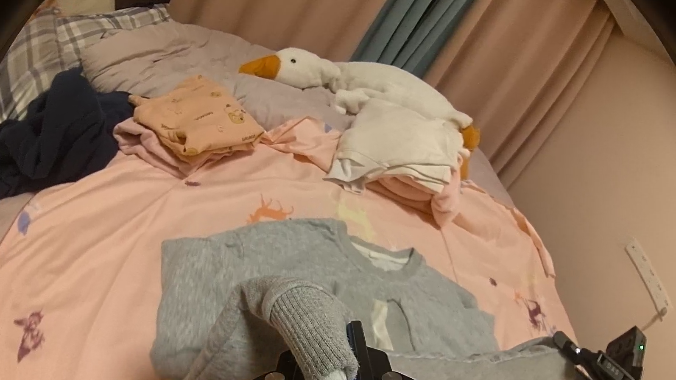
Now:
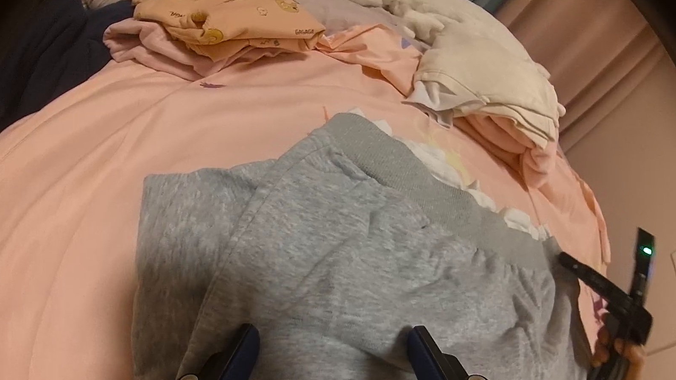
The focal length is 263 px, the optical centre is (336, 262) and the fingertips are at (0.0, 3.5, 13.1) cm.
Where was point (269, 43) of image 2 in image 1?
[226, 149]
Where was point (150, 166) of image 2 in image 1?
[164, 235]
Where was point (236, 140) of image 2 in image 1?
[208, 220]
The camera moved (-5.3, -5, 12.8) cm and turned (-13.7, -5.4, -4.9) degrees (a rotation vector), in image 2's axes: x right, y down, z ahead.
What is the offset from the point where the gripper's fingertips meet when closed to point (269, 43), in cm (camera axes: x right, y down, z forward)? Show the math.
In image 1: (226, 149)
Lens distortion: too large to triangulate
Depth ≈ 18.6 cm
Right of the camera ≈ -6.6 cm
Down from the camera ≈ -21.8 cm
Offset = (right, down, depth) - fingertips = (-6.6, -21.8, 18.6) - (0.0, 3.5, 13.1) = (-6.6, -25.3, 5.5) cm
Between the fingers? no
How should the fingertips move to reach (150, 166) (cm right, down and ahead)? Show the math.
In image 1: (164, 235)
Lens distortion: too large to triangulate
Depth ≈ 12.5 cm
Right of the camera ≈ -11.5 cm
Down from the camera ≈ -6.0 cm
Offset = (right, down, depth) - fingertips = (-11.5, -6.0, 12.5) - (0.0, 3.5, 13.1) = (-11.5, -9.5, -0.6) cm
Between the fingers? no
